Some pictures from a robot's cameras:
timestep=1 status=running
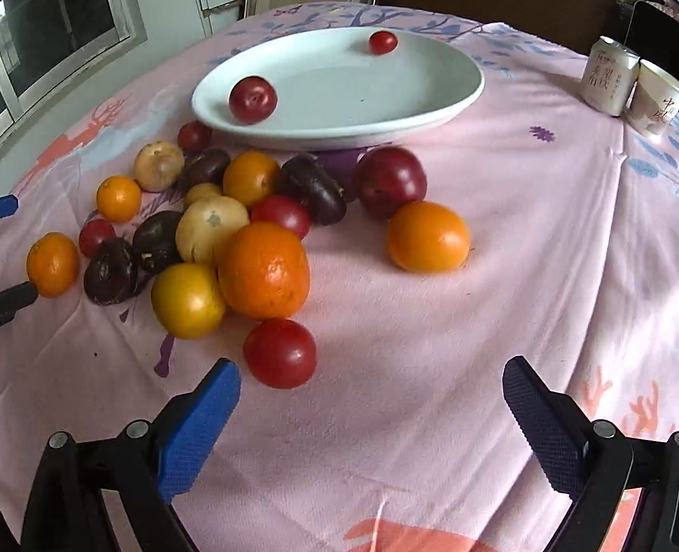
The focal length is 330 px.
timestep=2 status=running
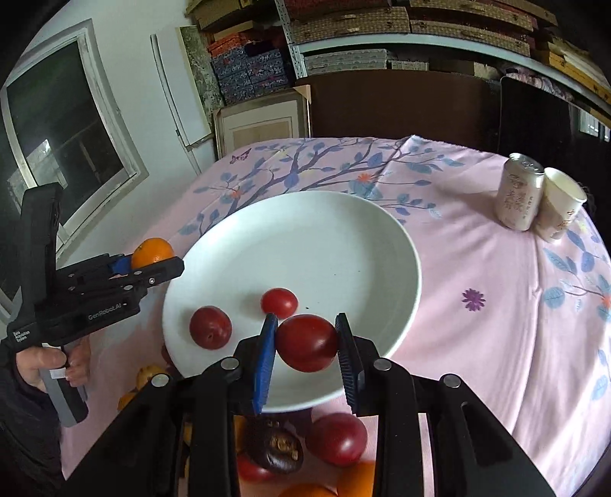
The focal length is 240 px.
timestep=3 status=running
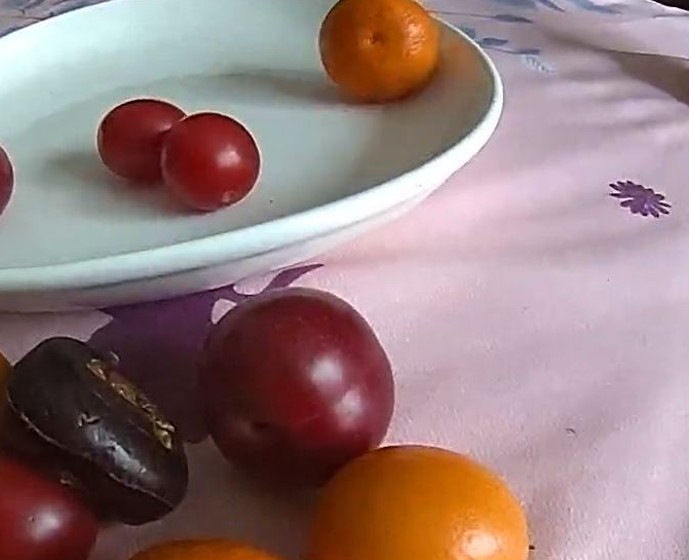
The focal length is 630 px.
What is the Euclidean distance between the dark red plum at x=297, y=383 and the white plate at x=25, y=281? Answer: 6.5 centimeters
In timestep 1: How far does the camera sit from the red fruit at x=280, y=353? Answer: 12.3 centimeters
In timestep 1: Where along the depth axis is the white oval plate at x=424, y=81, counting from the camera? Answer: 26.3 centimeters
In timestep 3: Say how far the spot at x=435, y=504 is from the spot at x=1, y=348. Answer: 13.0 centimeters
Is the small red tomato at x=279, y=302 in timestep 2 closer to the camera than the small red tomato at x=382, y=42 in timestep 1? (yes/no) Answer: yes
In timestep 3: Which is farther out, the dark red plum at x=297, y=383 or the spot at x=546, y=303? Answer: the spot at x=546, y=303
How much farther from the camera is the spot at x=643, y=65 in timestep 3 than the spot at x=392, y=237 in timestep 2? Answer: 13.3 centimeters
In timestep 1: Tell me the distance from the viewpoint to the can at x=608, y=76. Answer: 21.7 centimeters
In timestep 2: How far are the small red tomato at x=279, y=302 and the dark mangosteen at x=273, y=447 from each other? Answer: 11.6 centimeters
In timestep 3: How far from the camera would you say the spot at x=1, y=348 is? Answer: 16.1 centimeters
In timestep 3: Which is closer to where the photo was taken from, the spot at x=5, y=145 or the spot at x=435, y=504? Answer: the spot at x=435, y=504
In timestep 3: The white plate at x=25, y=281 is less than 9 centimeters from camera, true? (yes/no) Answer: no
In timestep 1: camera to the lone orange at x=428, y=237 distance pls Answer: 14.6 centimeters
